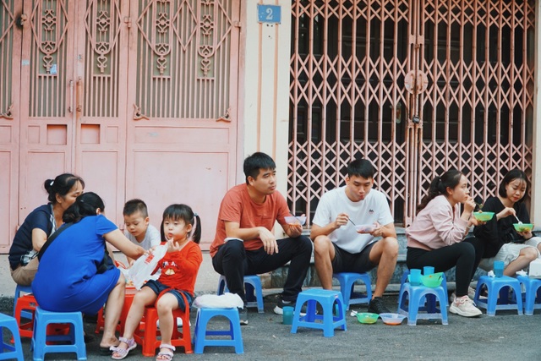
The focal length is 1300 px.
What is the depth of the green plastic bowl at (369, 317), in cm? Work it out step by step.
Edge pixels: (356, 316), (378, 317)
Physical span: about 17.8 cm
Span in the image = sqrt((378 - 356)^2 + (317 - 316)^2) = 22 px
Distance from the camera = focal length * physical span / span in the image = 1300 * 17.8 / 22 = 1051.8 cm
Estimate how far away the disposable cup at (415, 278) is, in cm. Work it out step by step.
Edge pixels: (415, 269), (415, 285)
Physical span: about 13.3 cm
Span in the image = 285 - 269 = 16 px
Distance from the camera = focal length * physical span / span in the image = 1300 * 13.3 / 16 = 1080.6 cm
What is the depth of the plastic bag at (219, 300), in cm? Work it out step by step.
Edge pixels: (194, 301), (243, 301)
Physical span: about 33.0 cm
Span in the image = 243 - 194 = 49 px
Distance from the camera = focal length * physical span / span in the image = 1300 * 33.0 / 49 = 875.5 cm
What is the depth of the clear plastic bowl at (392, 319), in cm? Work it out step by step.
Edge pixels: (379, 316), (405, 317)
Physical span: about 20.6 cm
Span in the image = sqrt((405 - 379)^2 + (317 - 316)^2) = 26 px
Distance from the camera = focal length * physical span / span in the image = 1300 * 20.6 / 26 = 1030.0 cm
